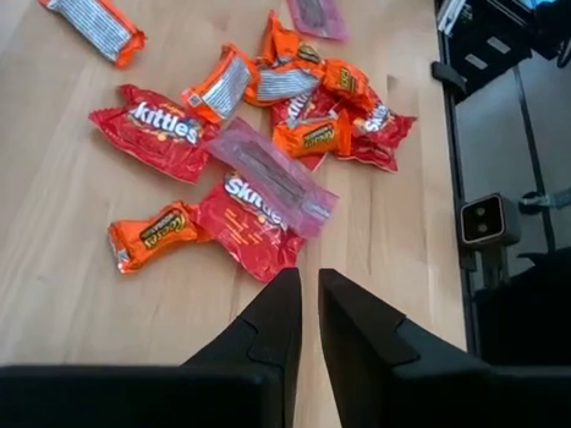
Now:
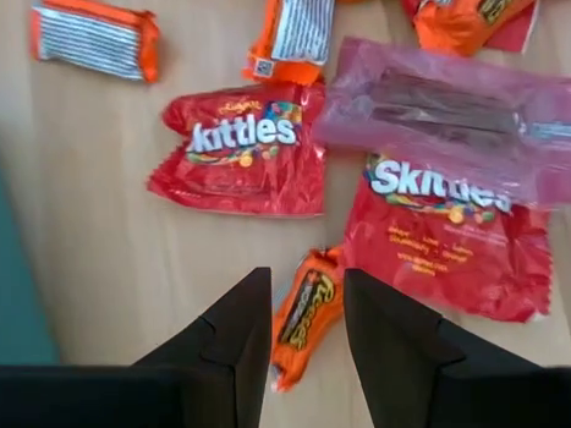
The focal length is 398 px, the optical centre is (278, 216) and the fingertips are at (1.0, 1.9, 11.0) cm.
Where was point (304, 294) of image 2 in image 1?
[166, 218]
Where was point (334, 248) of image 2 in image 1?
[192, 205]
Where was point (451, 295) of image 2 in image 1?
[245, 257]
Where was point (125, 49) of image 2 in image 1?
[116, 39]
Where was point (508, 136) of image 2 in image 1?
[295, 198]
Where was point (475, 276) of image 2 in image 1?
[259, 253]
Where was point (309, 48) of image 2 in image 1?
[222, 107]
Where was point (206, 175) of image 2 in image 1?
[131, 131]
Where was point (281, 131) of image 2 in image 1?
[190, 134]
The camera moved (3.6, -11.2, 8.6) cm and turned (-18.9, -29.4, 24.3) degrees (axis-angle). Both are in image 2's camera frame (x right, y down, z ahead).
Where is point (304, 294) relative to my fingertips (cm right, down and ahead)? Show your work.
In image 1: (166, 218)
Lens distortion: small
Corrected for the turn = (166, 218) rotated by (18.9, 29.4, -24.3) degrees = (352, 88)
Disparity in y = 88 - 294 = -206 px
Pixels from centre = 88 - 216 = -128 px
Depth = (focal length · move down - pixels from centre · move ahead) / disparity = (398 · (-11.2) - (-128) · 8.6) / (-206) = (-4457.6 - (-1100.8)) / (-206) = -3356.8 / (-206) = 16.3 cm
Right of the camera = (x - centre x) · depth / focal length = (304 - 278) · 16.3 / 398 = 1.1 cm
Down from the camera = (y - centre y) · depth / focal length = (294 - 216) · 16.3 / 398 = 3.2 cm
From the fingertips = (right, down, depth) - fingertips = (1.1, 3.2, 16.3) - (1.0, 1.9, 11.0) = (0.1, 1.3, 5.3) cm
Between the fingers? no
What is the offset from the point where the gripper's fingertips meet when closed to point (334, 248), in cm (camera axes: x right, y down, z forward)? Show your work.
In image 1: (192, 205)
Lens distortion: small
Corrected for the turn = (192, 205) rotated by (18.9, 29.4, -24.3) degrees = (371, 61)
Disparity in y = 61 - 248 = -187 px
Pixels from centre = 61 - 216 = -155 px
Depth = (focal length · move down - pixels from centre · move ahead) / disparity = (398 · (-11.2) - (-155) · 8.6) / (-187) = (-4457.6 - (-1333)) / (-187) = -3124.6 / (-187) = 16.7 cm
Right of the camera = (x - centre x) · depth / focal length = (334 - 278) · 16.7 / 398 = 2.3 cm
Down from the camera = (y - centre y) · depth / focal length = (248 - 216) · 16.7 / 398 = 1.3 cm
From the fingertips = (right, down, depth) - fingertips = (2.3, 1.3, 16.7) - (1.0, 1.9, 11.0) = (1.3, -0.6, 5.7) cm
Between the fingers? no
